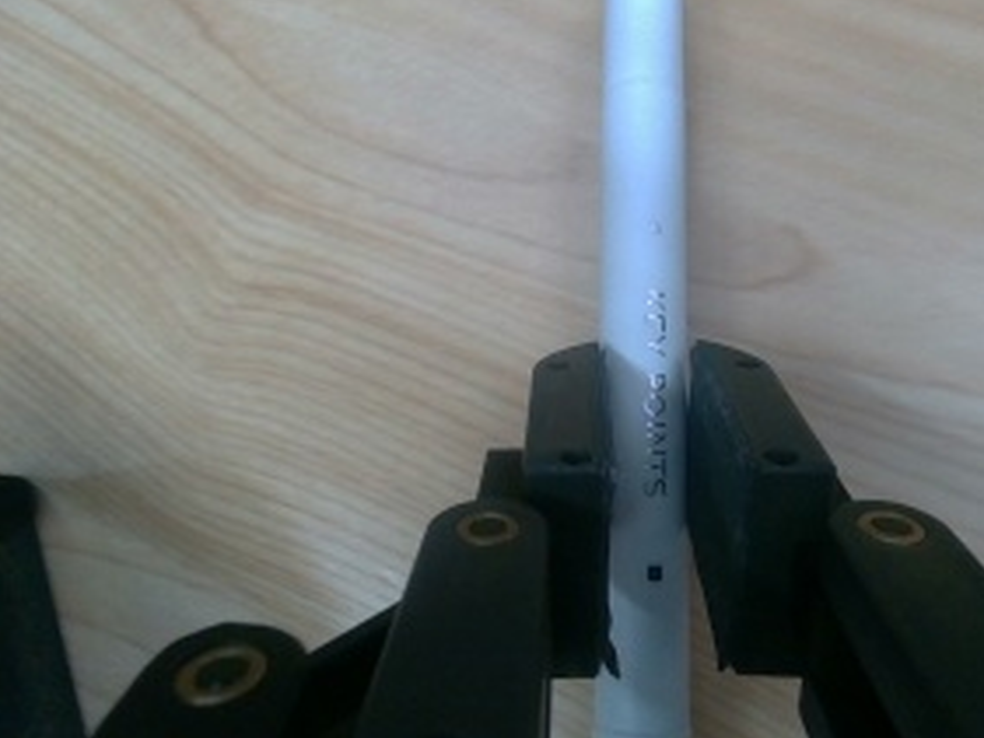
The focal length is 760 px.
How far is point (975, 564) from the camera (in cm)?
6.6
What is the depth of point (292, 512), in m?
0.13
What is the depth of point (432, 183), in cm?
13.6
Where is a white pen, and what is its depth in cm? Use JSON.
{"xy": [642, 222], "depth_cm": 9.9}
